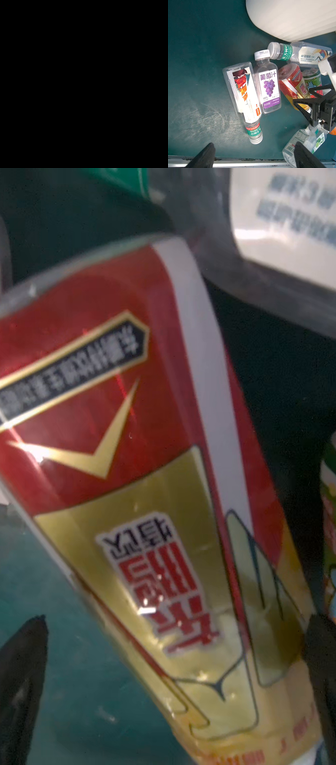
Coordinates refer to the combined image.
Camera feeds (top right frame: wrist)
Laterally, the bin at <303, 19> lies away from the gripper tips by 0.090 meters right.
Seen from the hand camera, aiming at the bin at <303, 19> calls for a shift up.
